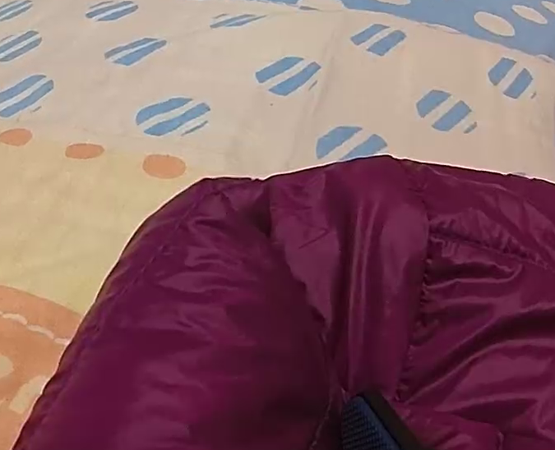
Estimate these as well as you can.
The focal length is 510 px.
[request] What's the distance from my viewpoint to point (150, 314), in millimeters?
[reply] It's roughly 93 mm from the lens.
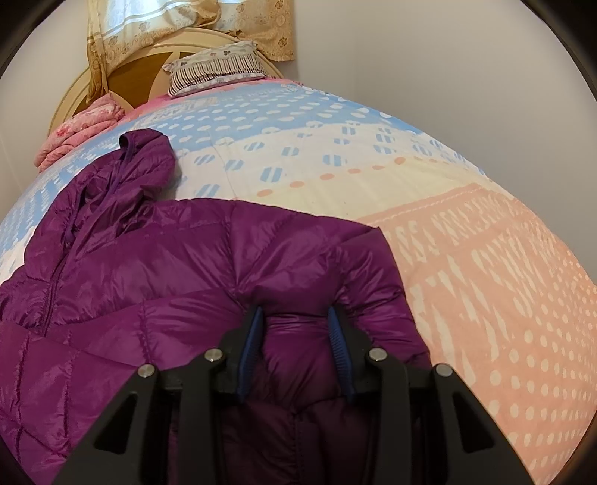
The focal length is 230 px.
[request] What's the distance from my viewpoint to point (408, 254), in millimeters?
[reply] It's roughly 144 mm from the lens.
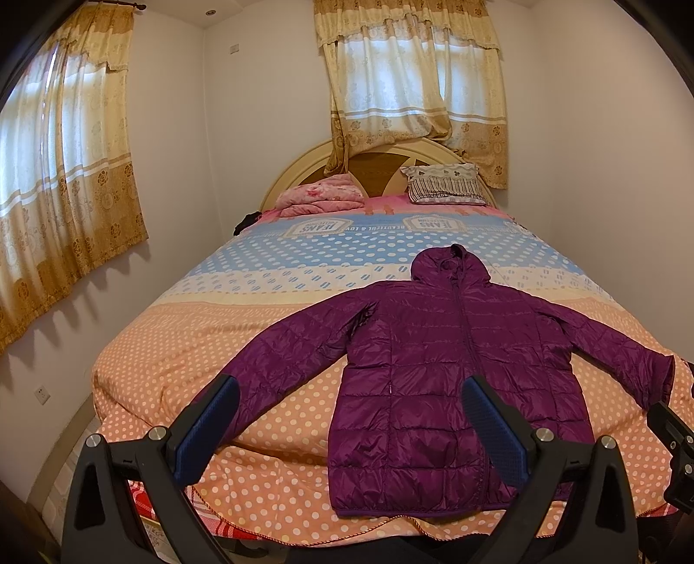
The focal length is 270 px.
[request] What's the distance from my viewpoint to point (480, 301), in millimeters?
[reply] It's roughly 578 mm from the lens.
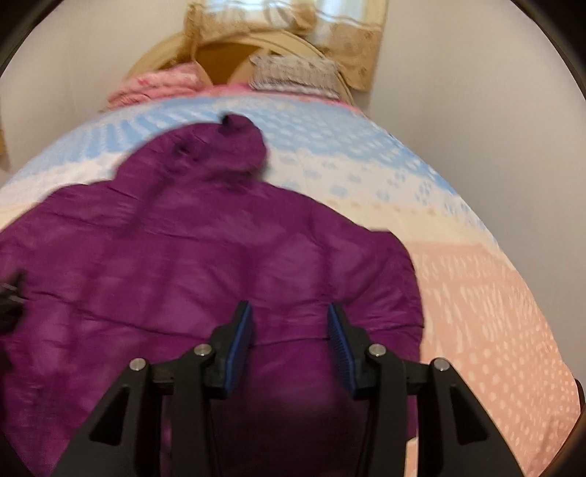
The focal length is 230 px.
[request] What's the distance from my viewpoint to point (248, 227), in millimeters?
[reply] It's roughly 191 mm from the lens.
